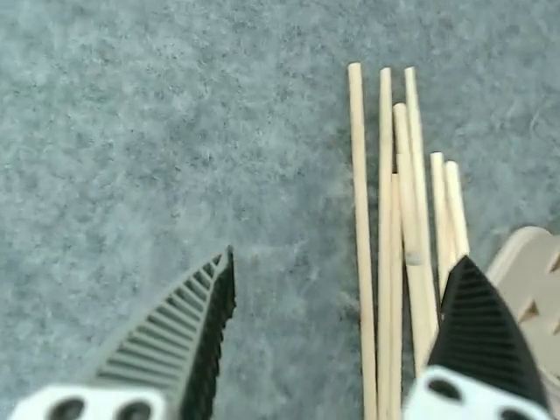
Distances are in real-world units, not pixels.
The point at x=521, y=148 and the point at x=144, y=261 sit about 19 cm from each other.
The point at x=127, y=185 and the point at x=19, y=177 sit about 4 cm from each other.
The point at x=219, y=226 and the point at x=202, y=358 sit about 8 cm from each other.
When the point at x=521, y=148 and the point at x=202, y=358 are compared by distance to the camera, the closer is the point at x=202, y=358.
The range from the camera to the point at x=19, y=177 is 15 cm.
The point at x=358, y=178 sits 18 cm from the camera.
The point at x=219, y=226 is at a depth of 16 cm.
Measured from the camera, the point at x=127, y=185 is 16 cm away.
